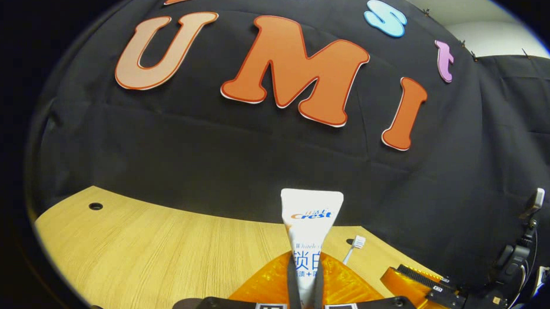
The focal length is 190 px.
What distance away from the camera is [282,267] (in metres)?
0.10

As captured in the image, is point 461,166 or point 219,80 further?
point 461,166

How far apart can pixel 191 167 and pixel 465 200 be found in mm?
1187

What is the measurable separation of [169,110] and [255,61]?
0.891ft

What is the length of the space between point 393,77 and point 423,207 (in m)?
0.65

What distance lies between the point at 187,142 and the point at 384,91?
2.091 feet

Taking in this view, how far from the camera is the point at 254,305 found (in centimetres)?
5.7

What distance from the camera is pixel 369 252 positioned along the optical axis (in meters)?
0.49

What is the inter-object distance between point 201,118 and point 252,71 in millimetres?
195

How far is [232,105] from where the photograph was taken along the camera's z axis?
481 mm

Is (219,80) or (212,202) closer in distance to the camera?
(219,80)

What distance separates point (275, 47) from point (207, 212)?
603mm

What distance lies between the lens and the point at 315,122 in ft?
1.75

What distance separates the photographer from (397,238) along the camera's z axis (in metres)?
0.66

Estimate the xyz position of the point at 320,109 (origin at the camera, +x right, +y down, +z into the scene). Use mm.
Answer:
(125, -148, 516)

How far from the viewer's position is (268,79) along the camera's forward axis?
0.47 m

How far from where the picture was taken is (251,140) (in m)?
0.52

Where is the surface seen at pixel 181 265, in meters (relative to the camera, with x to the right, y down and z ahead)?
(-0.223, 0.264, 0.311)

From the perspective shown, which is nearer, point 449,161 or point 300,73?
point 300,73

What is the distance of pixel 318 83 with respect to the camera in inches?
19.35

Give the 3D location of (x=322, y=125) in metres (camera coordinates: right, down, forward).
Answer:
(0.138, -0.101, 0.540)
